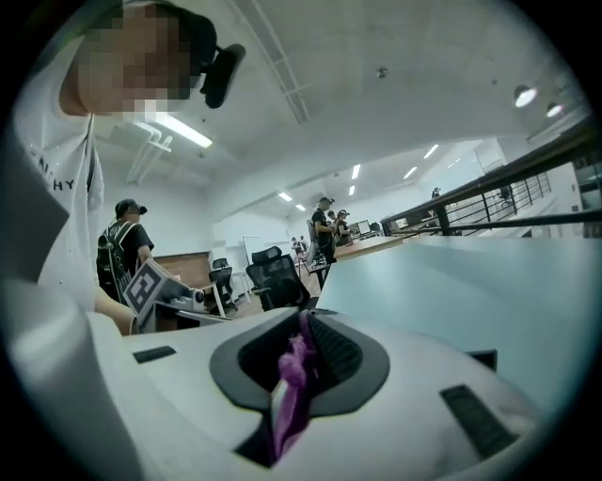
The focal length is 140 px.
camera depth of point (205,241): 302.6 cm
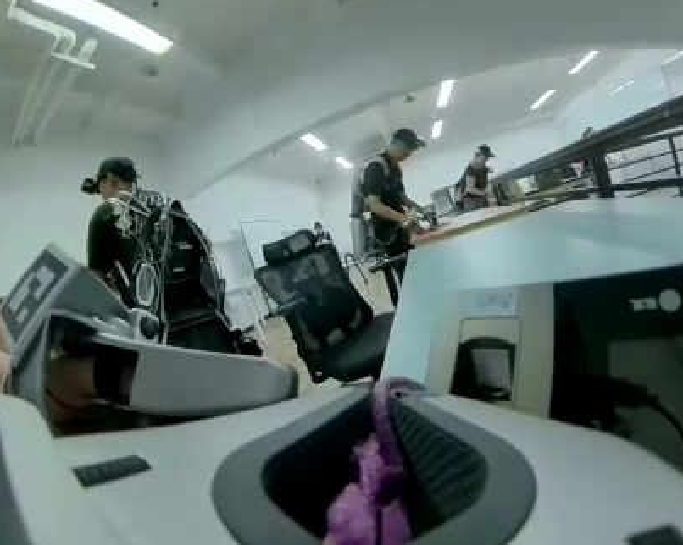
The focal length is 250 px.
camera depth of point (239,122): 267.1 cm
